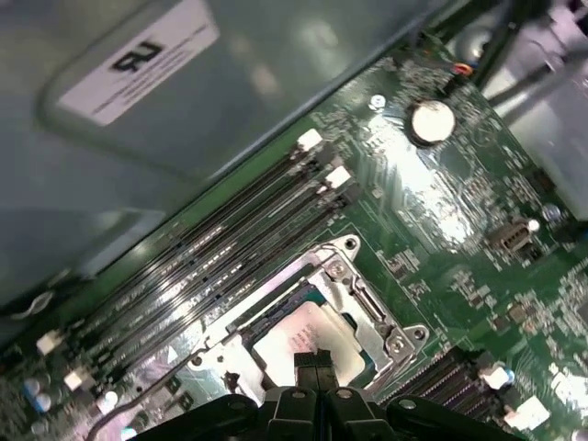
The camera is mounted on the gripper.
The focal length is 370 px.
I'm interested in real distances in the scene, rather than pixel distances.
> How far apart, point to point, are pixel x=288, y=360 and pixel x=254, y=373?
distance from pixel x=288, y=360 to pixel x=254, y=373 is roughly 1.8 centimetres
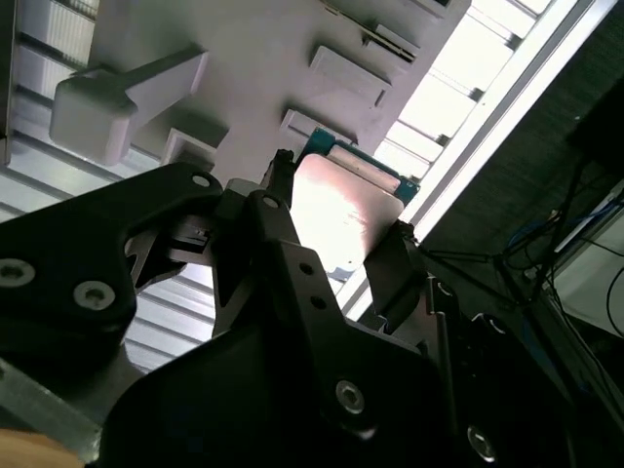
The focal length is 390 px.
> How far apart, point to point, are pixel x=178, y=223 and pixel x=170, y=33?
distance from pixel x=178, y=223 to pixel x=170, y=33 is roughly 22.3 centimetres
